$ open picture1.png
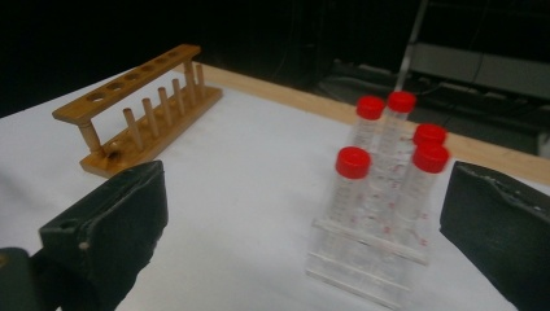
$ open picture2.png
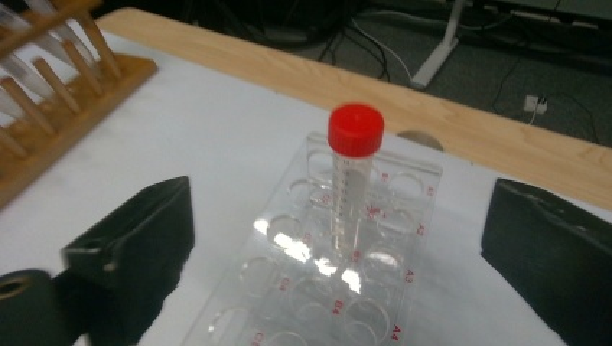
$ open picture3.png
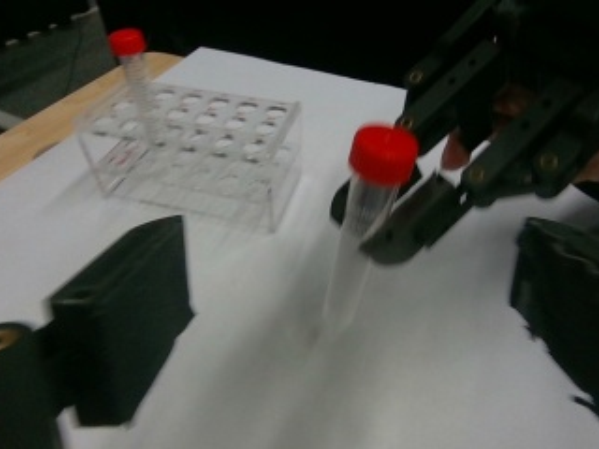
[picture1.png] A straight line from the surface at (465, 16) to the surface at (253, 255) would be 1872 mm long.
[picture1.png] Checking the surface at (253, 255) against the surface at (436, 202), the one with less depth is the surface at (253, 255).
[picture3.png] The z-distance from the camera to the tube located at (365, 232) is 150 mm.
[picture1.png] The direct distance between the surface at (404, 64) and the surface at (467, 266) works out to 1514 mm.
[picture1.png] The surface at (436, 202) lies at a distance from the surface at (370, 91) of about 1693 mm.
